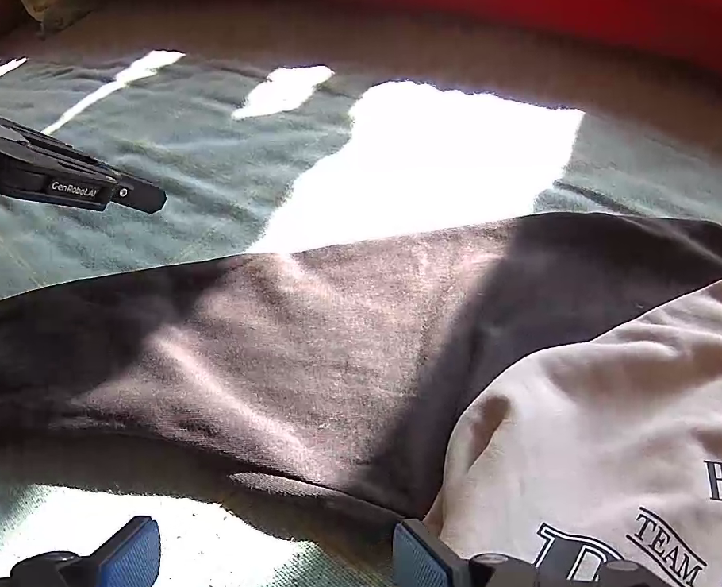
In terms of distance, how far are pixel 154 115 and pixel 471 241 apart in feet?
1.149

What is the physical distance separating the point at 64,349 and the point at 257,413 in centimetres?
14.1

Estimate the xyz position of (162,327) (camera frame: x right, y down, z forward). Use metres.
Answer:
(-0.115, 0.018, 0.329)

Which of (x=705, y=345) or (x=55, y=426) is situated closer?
(x=705, y=345)

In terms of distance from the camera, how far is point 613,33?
1.497 feet

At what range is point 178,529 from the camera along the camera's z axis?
243mm

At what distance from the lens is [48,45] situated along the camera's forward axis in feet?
2.738

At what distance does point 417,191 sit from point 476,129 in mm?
85

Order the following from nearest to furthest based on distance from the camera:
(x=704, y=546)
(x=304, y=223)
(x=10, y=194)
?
(x=704, y=546)
(x=10, y=194)
(x=304, y=223)

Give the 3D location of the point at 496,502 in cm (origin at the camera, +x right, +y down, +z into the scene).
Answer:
(5.0, 7.3, 20.0)

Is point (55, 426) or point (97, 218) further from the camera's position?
point (97, 218)

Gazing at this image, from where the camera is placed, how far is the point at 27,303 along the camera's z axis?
0.361 m

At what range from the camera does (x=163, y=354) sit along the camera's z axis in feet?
1.035

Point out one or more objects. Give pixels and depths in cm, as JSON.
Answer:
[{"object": "grey sweatshirt", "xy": [654, 419], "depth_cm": 23.4}, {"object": "teal blanket", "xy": [178, 135], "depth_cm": 49.3}]

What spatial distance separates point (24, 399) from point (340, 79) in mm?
376

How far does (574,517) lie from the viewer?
208mm

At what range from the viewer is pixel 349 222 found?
0.372 m

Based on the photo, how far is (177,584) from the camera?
22.5cm
